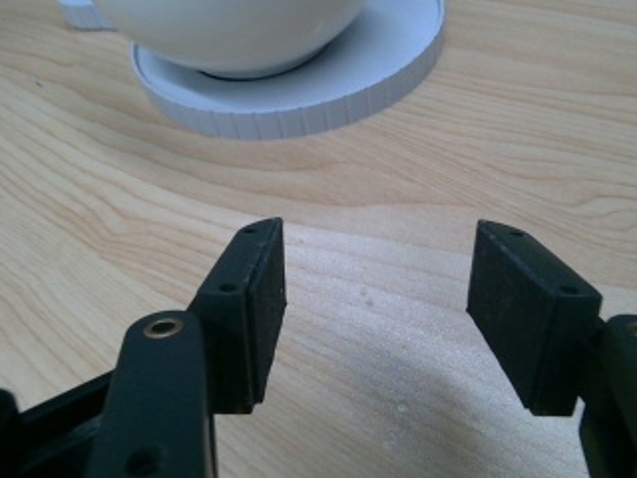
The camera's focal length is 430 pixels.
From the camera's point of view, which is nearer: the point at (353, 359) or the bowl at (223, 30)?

The point at (353, 359) is nearer the lens.

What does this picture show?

A black two-fingered gripper is open above a light wood-grain surface, with a rounded white object on a pale round base behind it.

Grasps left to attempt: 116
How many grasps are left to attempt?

There are 116 grasps left to attempt.

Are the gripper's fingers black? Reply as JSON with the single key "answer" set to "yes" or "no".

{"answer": "yes"}

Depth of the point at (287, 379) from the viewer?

The camera is 13.2 cm from the point at (287, 379).

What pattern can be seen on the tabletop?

Wood grain

